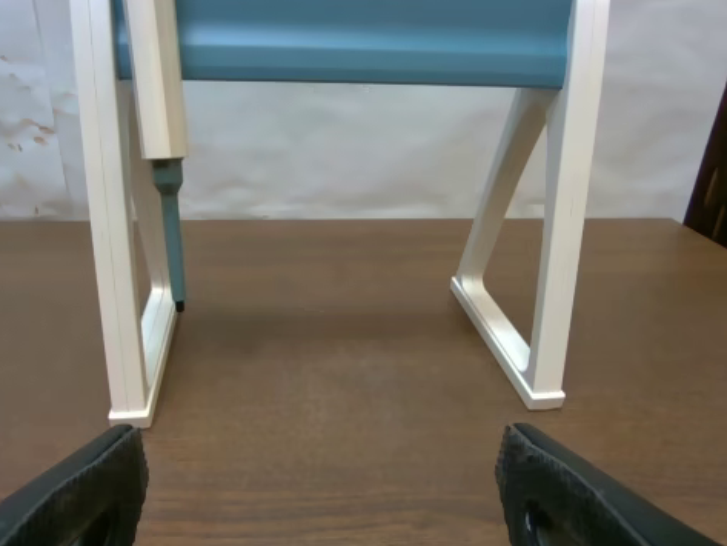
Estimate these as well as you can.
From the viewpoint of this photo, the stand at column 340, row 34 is 11 in away.
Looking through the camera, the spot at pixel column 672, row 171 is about 27 in away.
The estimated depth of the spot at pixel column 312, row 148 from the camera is 23 in.
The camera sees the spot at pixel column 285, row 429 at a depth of 13 in.
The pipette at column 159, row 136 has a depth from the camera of 10 in.
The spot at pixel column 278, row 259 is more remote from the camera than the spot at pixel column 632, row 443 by 7 in.
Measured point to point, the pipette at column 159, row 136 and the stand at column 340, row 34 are 5 in apart.
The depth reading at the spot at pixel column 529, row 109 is 14 in.
